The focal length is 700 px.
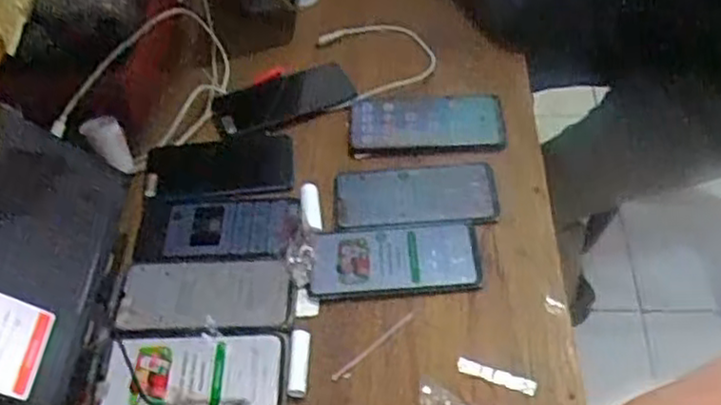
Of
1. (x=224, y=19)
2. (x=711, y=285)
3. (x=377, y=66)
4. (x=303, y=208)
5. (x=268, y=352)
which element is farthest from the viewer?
(x=711, y=285)

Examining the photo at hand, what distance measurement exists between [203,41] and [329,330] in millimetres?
434

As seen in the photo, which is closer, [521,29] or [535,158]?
[535,158]

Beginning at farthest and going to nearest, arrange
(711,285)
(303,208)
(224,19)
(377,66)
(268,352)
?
1. (711,285)
2. (224,19)
3. (377,66)
4. (303,208)
5. (268,352)

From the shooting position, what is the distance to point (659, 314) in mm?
1427

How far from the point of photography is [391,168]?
29.29 inches

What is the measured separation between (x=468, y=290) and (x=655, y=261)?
826 mm

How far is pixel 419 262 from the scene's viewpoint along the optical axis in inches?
26.32

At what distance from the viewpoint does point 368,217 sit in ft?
2.294

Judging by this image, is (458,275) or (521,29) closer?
(458,275)

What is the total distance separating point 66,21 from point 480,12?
630 millimetres

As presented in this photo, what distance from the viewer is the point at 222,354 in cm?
61.1

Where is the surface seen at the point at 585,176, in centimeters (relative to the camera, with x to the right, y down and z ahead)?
(37.0, -4.3, 114.4)

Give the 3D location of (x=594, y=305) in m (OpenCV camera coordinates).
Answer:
(0.481, 0.212, 1.427)

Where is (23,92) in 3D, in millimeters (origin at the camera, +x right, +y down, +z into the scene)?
(-354, -115, 730)

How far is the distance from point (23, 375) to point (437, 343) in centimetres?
33.9

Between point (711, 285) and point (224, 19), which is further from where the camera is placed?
point (711, 285)

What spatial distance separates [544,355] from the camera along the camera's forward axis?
0.612 m

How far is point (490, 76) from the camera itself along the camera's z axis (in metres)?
0.938

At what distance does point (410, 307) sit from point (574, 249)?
739mm

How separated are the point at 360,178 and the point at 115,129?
27.0 cm

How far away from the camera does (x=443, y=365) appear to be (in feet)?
1.988

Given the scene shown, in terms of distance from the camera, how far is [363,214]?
27.64 inches
